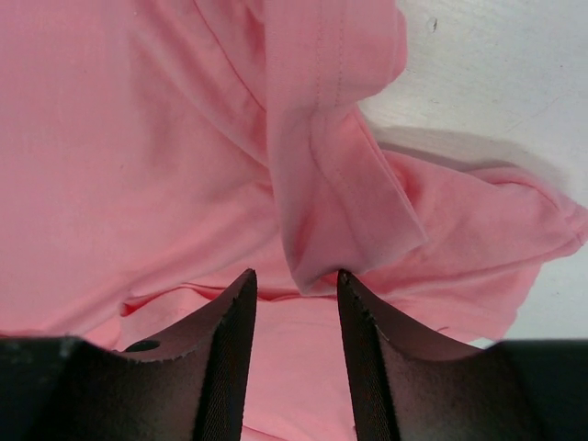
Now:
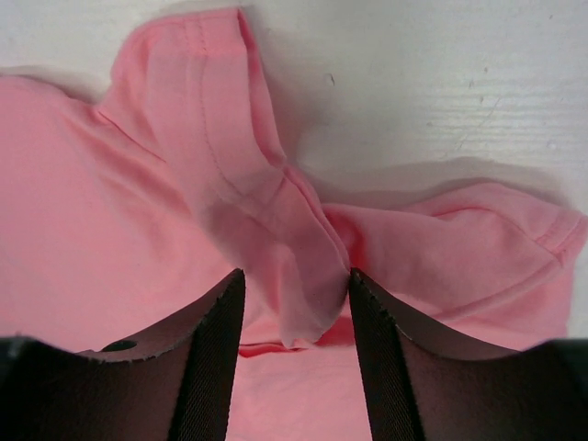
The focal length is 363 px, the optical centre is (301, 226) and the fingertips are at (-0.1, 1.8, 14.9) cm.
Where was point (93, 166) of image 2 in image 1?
[128, 21]
